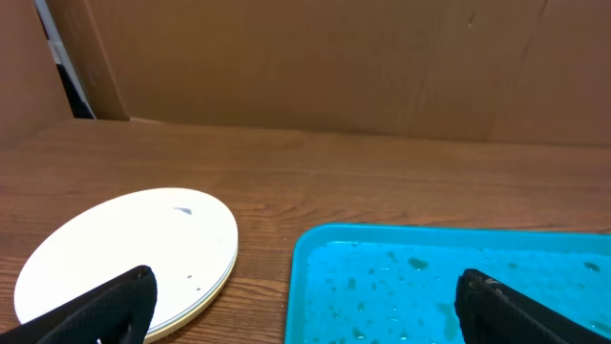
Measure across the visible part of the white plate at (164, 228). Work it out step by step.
Actual span: about 17.8 cm
Edge pixels: (38, 246), (227, 274)
Apparent span = sqrt((227 - 38)^2 + (274 - 246)^2) = 191 px
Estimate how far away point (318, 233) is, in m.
0.332
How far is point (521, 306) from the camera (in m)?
0.070
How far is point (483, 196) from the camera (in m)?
0.421
